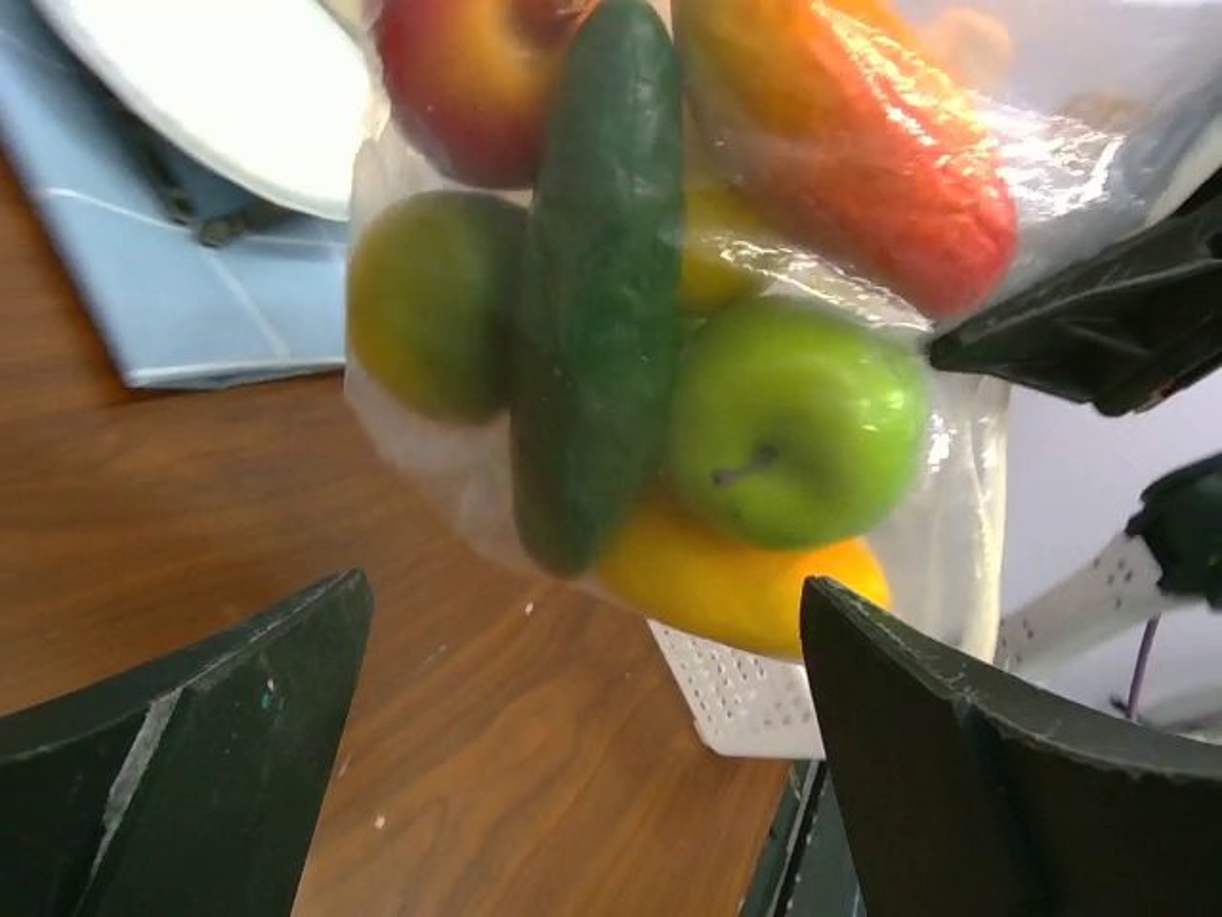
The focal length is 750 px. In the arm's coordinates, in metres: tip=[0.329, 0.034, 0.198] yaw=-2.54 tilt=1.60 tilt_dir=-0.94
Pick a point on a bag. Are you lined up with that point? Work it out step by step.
Bag: pixel (736, 323)
Spot straight below the gripper: (155, 814)
Error right in the picture ≈ 0.018 m
Error up in the picture ≈ 0.076 m
Picture right, in the arm's axes = (cos(yaw), sin(yaw)) = (cos(-2.54), sin(-2.54)) = (-0.824, -0.566)
Picture up, in the arm's axes = (-sin(yaw), cos(yaw)) = (0.566, -0.824)
Move = error right × picture right + error up × picture up = 0.018 × (-0.824, -0.566) + 0.076 × (0.566, -0.824) = (0.028, -0.073) m
Goal = tip + move = (0.329, 0.034) + (0.028, -0.073) = (0.357, -0.039) m
Length of the move = √(0.028² + (-0.073)²) = 0.078 m
Lined up (within 0.02 m)? 0.078 ≥ 0.02, so no
